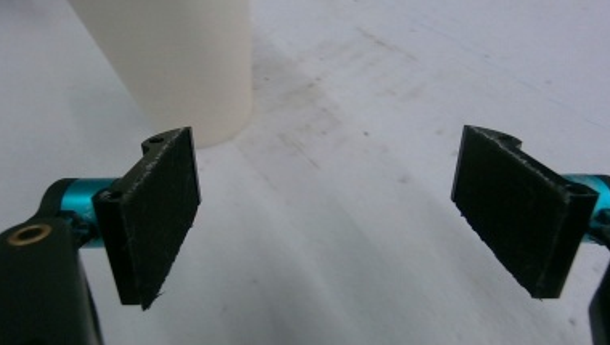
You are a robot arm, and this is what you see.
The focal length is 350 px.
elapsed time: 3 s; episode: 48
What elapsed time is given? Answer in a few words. 3 s
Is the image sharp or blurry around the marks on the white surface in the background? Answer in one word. Blurry
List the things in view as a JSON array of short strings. ["left black gripper pad", "right black gripper pad", "off-white tapered container", "scuffed white surface"]
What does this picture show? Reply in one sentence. Two black gripper pads with teal parts behind them are held open over a scuffed white surface, with the lower part of an off-white tapered container at the upper left.
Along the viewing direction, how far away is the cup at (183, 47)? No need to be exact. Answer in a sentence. The camera is 121 millimeters from the cup at (183, 47).
